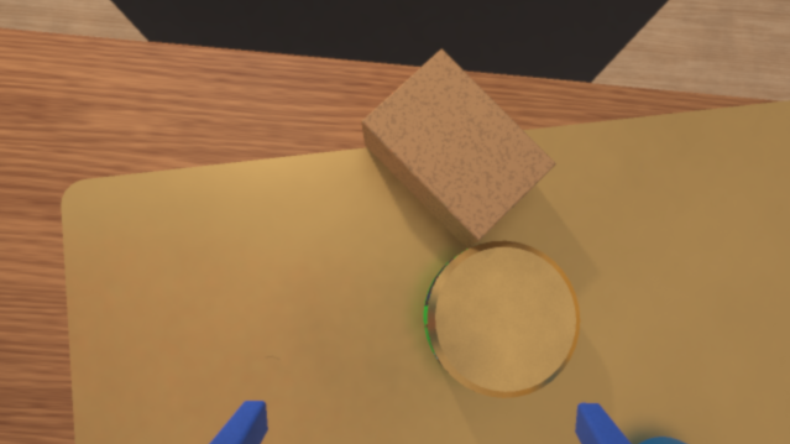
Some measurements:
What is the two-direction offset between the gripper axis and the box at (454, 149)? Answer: Jog 1.7 cm to the right and 6.3 cm up.
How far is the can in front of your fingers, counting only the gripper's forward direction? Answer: 13.1 cm forward.
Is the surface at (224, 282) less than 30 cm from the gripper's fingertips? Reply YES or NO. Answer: YES
